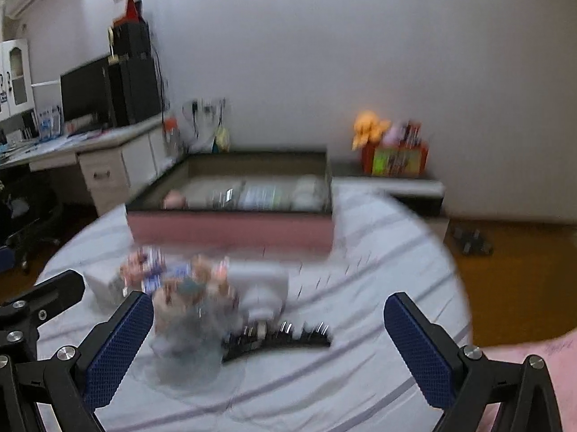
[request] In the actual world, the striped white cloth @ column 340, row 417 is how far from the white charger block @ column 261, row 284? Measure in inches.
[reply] 4.9
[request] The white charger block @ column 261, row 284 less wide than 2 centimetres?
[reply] no
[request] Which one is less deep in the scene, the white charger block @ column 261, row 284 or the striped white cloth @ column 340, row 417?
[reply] striped white cloth
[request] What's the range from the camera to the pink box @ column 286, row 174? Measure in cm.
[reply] 49.8
